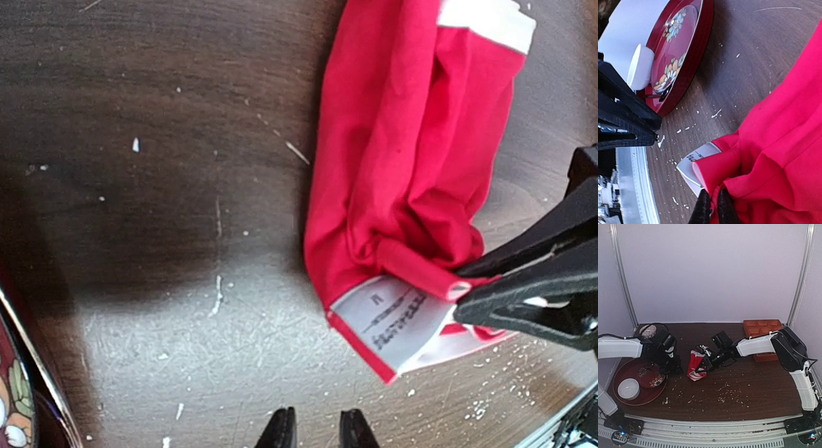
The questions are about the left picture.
Question: To aim straight at the red underwear at x=410, y=157, how far up or down in the gripper's own frame should the gripper travel?
Answer: 6.2 cm up

Question: Figure out the distance from the fingertips to the white label at x=390, y=320.
Answer: 4.7 cm

Question: Is the gripper to the left of the red underwear at x=410, y=157 in the image?
Answer: yes

Question: How much approach distance remains between the fingertips and the red underwear at x=410, y=157?
Answer: 6.5 cm

